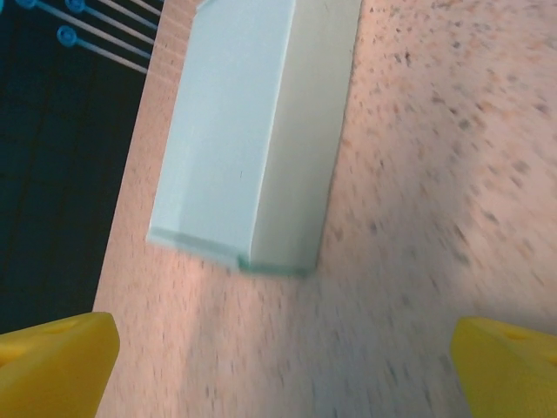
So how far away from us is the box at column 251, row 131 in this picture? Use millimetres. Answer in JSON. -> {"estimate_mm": 144}
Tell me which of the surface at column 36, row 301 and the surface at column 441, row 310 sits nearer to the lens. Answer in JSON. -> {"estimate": "surface at column 441, row 310"}
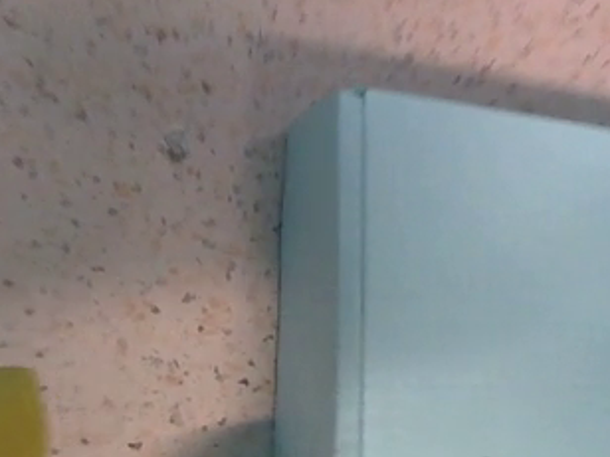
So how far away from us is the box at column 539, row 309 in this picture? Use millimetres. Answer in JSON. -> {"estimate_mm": 200}
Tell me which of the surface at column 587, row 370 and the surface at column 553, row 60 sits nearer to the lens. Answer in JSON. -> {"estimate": "surface at column 587, row 370"}
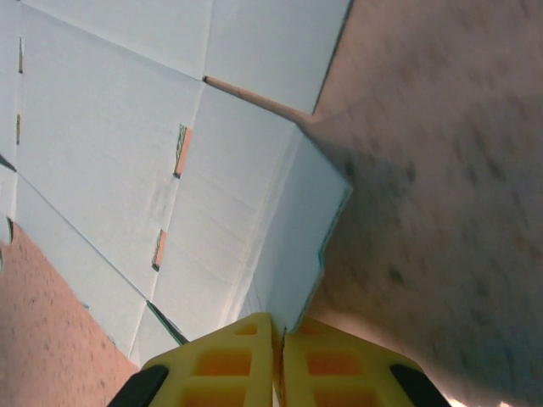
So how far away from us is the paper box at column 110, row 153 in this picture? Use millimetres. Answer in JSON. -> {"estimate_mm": 153}
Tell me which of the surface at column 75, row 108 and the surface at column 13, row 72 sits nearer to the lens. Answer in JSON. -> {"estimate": "surface at column 75, row 108"}
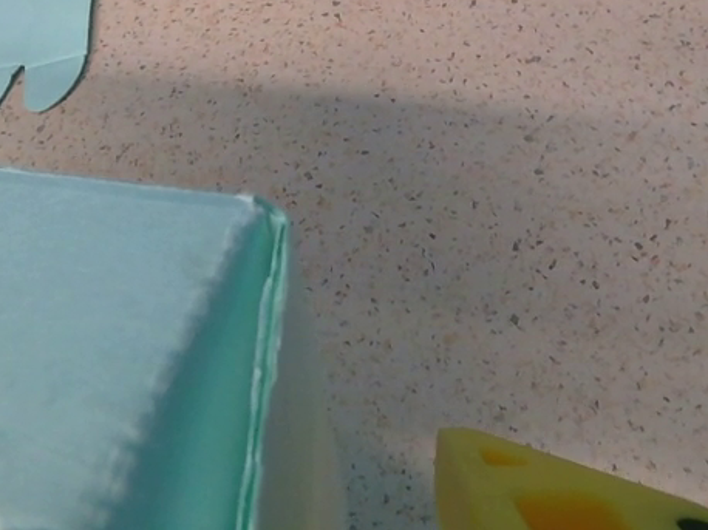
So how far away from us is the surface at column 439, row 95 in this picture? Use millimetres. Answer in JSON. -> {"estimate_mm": 285}
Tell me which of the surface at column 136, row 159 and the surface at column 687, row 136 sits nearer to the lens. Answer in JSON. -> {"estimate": "surface at column 687, row 136"}
